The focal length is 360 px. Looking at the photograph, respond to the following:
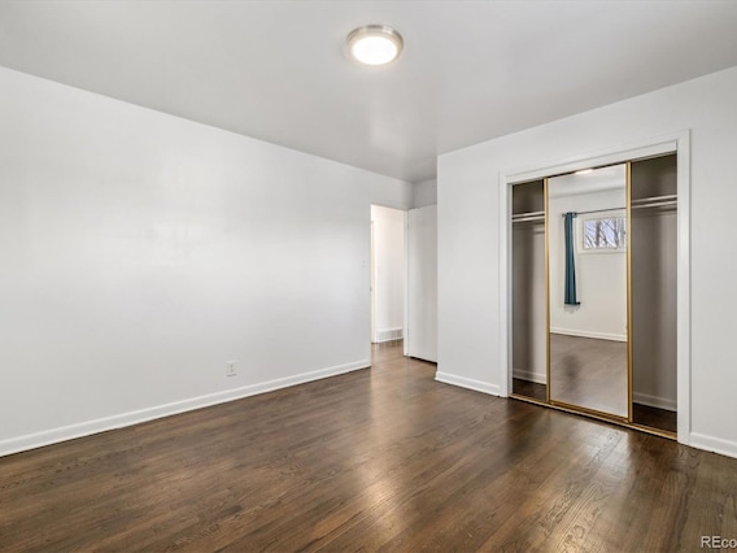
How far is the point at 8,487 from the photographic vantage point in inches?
84.6

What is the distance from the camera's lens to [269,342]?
3907 millimetres

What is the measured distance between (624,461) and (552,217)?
2.06m

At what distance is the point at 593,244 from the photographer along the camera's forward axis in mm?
3222

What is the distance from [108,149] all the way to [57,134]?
31 cm

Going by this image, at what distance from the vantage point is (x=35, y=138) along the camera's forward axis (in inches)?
103

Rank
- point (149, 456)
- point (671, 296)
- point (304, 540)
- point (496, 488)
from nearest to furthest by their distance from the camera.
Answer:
point (304, 540) → point (496, 488) → point (149, 456) → point (671, 296)

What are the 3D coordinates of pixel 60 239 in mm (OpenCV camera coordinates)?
(-2301, -276, 2717)

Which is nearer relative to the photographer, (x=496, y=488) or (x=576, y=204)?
(x=496, y=488)

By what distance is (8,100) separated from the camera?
2525mm

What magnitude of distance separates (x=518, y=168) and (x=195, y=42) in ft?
9.46

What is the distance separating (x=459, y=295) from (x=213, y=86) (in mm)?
3042

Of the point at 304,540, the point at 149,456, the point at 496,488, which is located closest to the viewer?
the point at 304,540

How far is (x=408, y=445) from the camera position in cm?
264

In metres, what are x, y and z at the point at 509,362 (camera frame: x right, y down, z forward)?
(1.44, 0.88, 3.68)

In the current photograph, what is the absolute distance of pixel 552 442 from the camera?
2689mm

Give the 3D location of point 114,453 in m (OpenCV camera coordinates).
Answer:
(-1.78, 1.24, 2.54)

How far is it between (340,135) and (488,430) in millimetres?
3029

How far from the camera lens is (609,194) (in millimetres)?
3071

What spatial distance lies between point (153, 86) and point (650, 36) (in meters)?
3.34

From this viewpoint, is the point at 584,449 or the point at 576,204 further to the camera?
the point at 576,204

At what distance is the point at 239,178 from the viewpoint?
369 cm

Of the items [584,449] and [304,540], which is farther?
[584,449]
